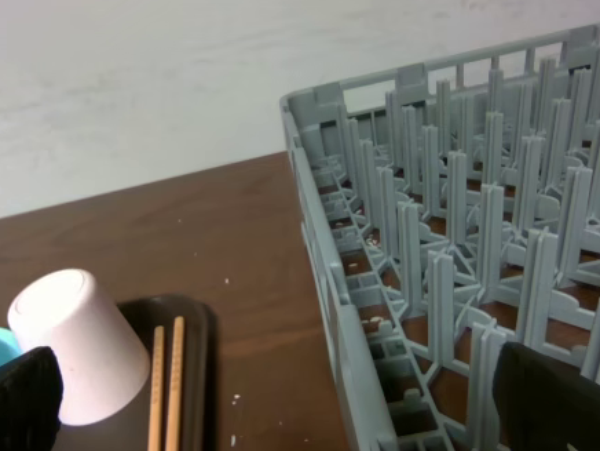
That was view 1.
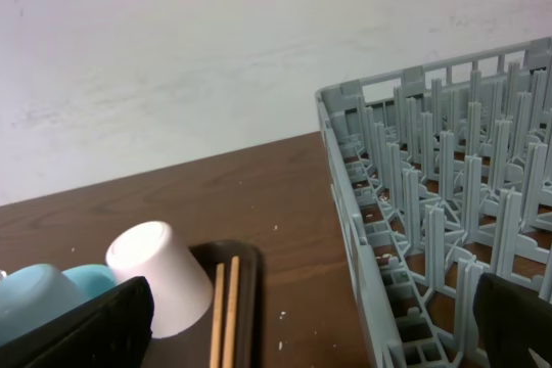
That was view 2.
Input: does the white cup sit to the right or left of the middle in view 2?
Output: left
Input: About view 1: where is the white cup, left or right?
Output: left
